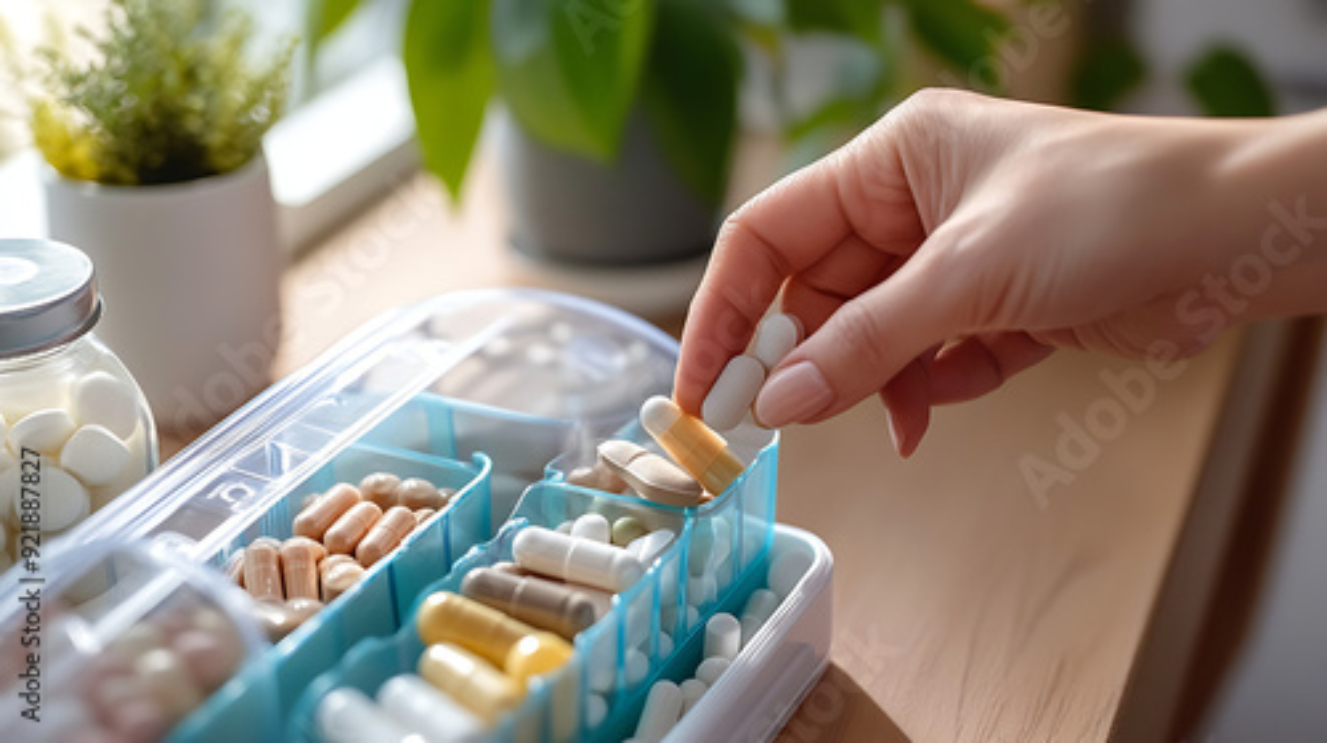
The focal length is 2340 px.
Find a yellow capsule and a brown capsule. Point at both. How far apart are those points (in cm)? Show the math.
Yellow capsule: pixel (492, 635), depth ≈ 34.7 cm
Brown capsule: pixel (532, 601), depth ≈ 35.5 cm
Offset in the image plane ≈ 0.7 cm
Depth offset = 35.5 - 34.7 = 0.8 cm
Total distance = sqrt(offset in the image plane^2 + depth offset^2) = sqrt(0.7^2 + 0.8^2) = 1.1 cm
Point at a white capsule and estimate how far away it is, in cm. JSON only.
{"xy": [577, 558], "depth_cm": 36.4}
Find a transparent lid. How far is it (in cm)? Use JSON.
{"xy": [378, 386], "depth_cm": 42.2}
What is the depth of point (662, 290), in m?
0.541
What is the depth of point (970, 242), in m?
0.373
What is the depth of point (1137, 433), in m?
0.489
